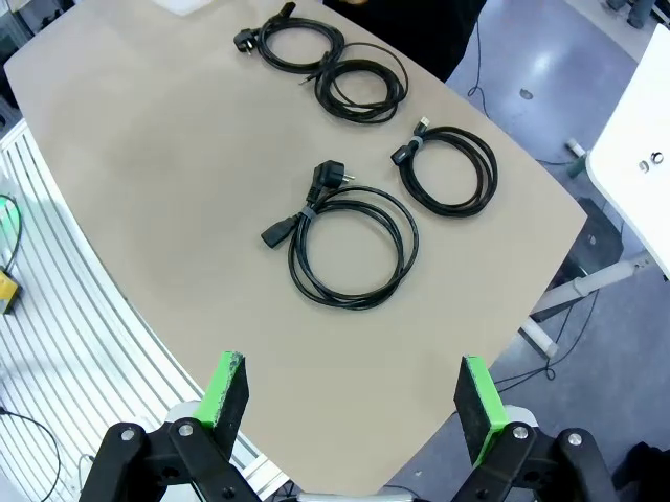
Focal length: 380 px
the surface at <540, 67> range from camera: 187.3 centimetres
the surface at <180, 373> depth (from camera): 57.4 centimetres
straight-line distance the surface at <251, 400> to the surface at <546, 48>: 262.7 centimetres
camera range to the surface at <288, 301>: 47.4 centimetres
the surface at <574, 32>–the surface at <76, 121> distance: 307.0 centimetres
